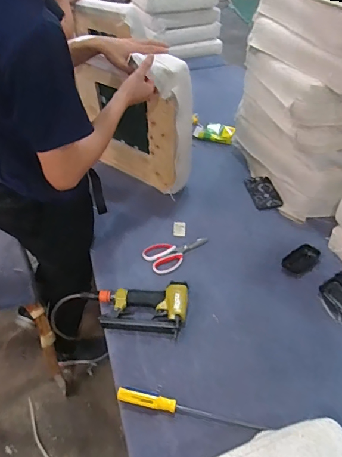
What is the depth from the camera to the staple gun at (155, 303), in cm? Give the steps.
Edges: (98, 298), (188, 298)
True span across the view ~ 21.9 cm
Span in the image = 188 - 98 = 90 px
Focal length ~ 380 px
Distance from the camera = focal length * true span / span in the image = 380 * 21.9 / 90 = 92.5 cm
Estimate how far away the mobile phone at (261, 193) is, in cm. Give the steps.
Edges: (255, 177), (271, 209)
True span across the view ~ 12.0 cm
Span in the image = sqrt((271 - 255)**2 + (209 - 177)**2) = 36 px
Distance from the camera = focal length * true span / span in the image = 380 * 12.0 / 36 = 126.7 cm
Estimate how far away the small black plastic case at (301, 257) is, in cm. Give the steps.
Edges: (287, 272), (316, 247)
True span across the view ~ 10.2 cm
Span in the image = sqrt((316 - 287)**2 + (272 - 247)**2) = 38 px
Distance from the camera = focal length * true span / span in the image = 380 * 10.2 / 38 = 102.0 cm
